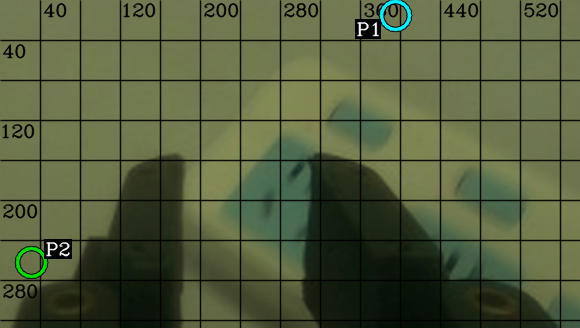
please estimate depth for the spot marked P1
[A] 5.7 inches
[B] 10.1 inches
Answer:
[B] 10.1 inches
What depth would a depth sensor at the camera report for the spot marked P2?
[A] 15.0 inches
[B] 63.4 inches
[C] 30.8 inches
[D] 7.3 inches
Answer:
[D] 7.3 inches
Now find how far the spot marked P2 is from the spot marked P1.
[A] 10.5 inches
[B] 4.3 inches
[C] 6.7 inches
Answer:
[C] 6.7 inches
